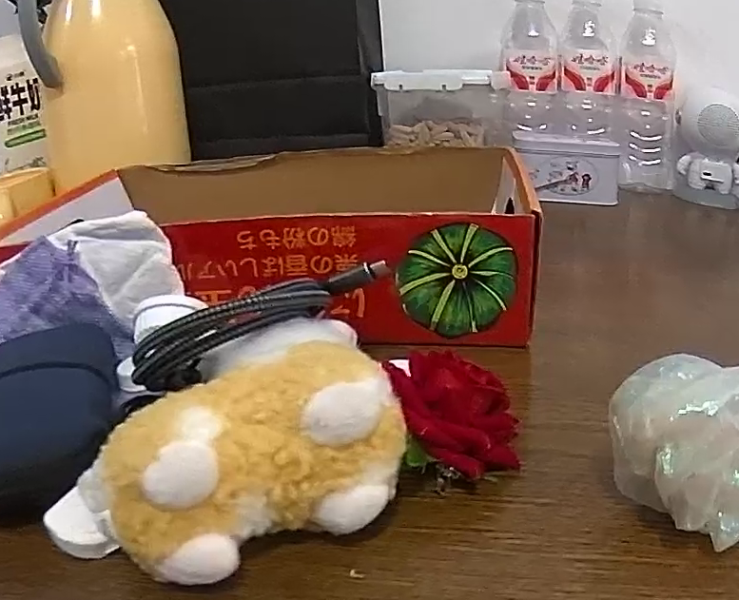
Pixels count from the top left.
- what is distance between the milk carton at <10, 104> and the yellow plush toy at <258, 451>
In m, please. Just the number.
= 0.671
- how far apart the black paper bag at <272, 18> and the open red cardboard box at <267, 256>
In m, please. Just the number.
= 0.440
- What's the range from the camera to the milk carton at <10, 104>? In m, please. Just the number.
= 0.697
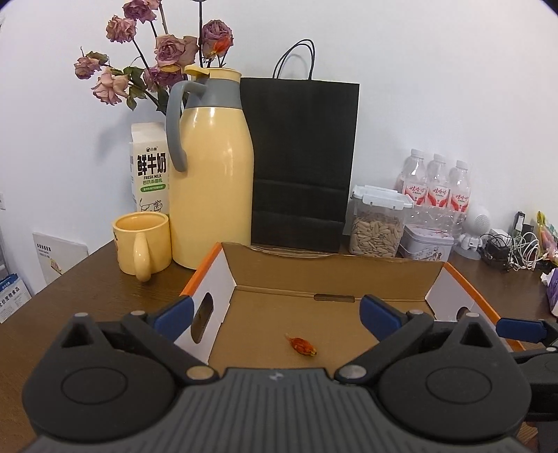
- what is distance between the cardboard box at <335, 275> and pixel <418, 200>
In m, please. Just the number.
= 0.316
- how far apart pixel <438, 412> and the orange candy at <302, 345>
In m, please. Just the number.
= 0.228
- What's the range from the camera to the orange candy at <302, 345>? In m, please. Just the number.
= 0.253
